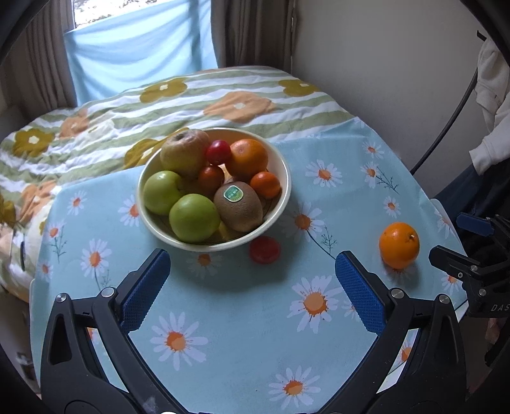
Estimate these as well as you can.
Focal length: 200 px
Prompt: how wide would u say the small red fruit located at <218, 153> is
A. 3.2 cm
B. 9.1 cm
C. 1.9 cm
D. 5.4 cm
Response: A

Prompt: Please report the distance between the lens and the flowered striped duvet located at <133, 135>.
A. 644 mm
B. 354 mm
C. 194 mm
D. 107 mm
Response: A

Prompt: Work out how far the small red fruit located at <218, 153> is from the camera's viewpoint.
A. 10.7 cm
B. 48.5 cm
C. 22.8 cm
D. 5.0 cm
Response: C

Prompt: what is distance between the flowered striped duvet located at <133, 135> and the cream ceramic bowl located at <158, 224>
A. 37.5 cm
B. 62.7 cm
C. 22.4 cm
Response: B

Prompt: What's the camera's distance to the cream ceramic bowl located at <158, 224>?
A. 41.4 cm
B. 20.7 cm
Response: B

